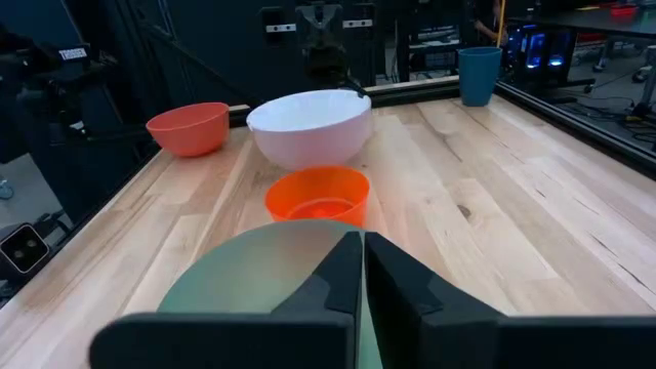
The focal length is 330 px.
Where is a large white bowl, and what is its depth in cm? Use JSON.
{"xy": [299, 118], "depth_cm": 54.6}
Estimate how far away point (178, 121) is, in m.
0.662
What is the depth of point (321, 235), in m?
0.282
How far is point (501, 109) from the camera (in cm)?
64.3
